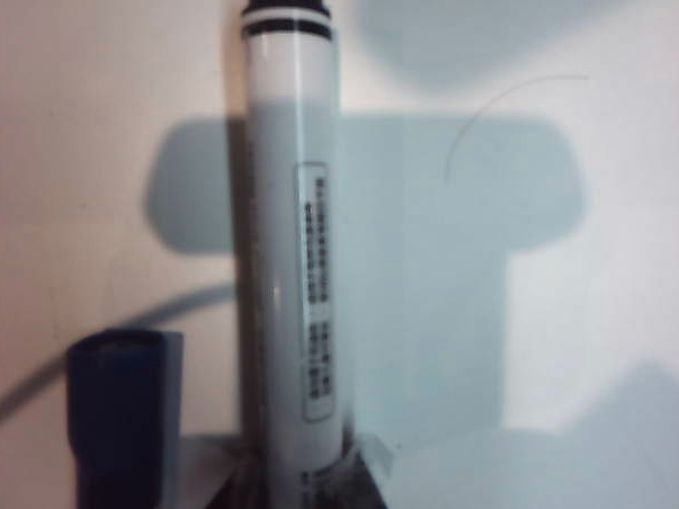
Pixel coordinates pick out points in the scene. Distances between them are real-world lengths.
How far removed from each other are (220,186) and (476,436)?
0.071 metres

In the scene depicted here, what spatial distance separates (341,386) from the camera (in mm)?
102

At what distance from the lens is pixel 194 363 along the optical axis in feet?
0.330

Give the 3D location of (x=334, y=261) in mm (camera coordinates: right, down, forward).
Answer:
(-1, 1, 91)

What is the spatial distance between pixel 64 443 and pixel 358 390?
58 millimetres

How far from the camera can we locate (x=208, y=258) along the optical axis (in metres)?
0.098

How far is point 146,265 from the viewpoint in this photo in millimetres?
98

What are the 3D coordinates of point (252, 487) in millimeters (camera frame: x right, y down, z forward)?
(-14, 38, 85)

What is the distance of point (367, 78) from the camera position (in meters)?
0.094

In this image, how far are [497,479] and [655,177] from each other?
68 millimetres

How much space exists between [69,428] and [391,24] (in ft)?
0.296

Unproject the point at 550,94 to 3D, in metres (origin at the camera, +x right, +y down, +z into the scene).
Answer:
(0.039, -0.030, 0.095)

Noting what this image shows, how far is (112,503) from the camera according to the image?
0.293 ft

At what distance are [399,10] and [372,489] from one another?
8.3 centimetres

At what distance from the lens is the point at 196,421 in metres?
0.102

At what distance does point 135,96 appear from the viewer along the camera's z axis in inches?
3.68

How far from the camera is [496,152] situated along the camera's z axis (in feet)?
0.316
